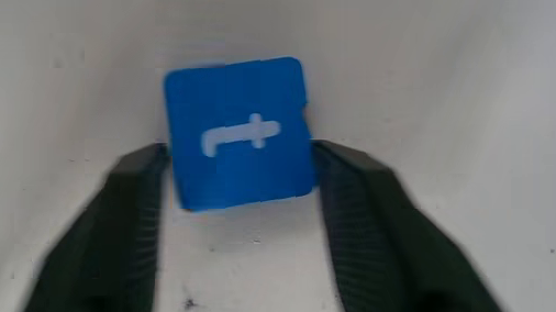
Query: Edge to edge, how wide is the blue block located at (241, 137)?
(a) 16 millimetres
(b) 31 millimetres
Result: (b)
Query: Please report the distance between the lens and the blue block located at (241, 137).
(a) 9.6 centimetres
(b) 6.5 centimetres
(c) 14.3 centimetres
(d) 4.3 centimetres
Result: (a)
